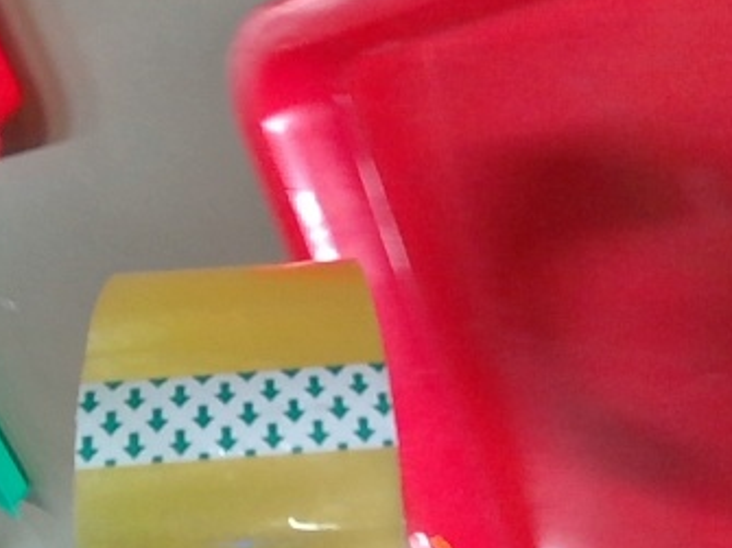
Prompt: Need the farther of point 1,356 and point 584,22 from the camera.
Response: point 1,356

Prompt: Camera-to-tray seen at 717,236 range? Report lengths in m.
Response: 0.22 metres

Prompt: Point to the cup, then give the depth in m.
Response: not found

